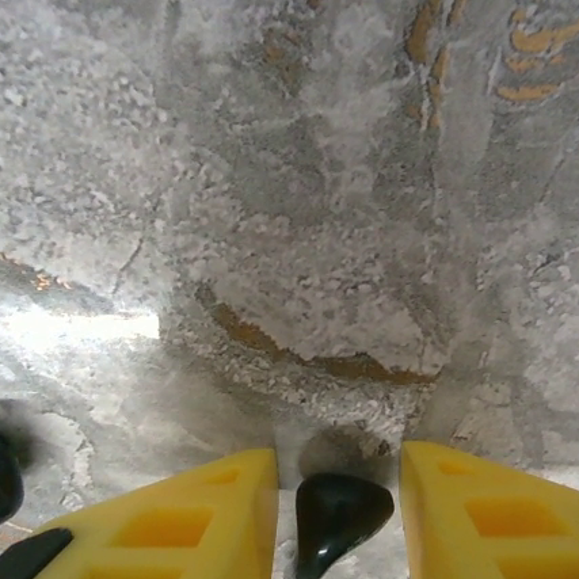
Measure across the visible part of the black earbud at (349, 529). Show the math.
Real span ≈ 1.4 cm
Edges: (298, 528), (380, 530)
Span in pixels = √((380 - 298)² + (530 - 528)²) = 82 px
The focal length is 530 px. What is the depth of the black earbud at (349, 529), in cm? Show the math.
Depth = focal length · real span / span in pixels = 530 · 1.4 / 82 = 9.0 cm
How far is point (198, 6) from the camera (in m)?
0.063
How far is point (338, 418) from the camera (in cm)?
8.9
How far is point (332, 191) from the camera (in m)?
0.072
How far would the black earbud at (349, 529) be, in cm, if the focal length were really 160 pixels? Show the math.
Depth = focal length · real span / span in pixels = 160 · 1.4 / 82 = 2.7 cm
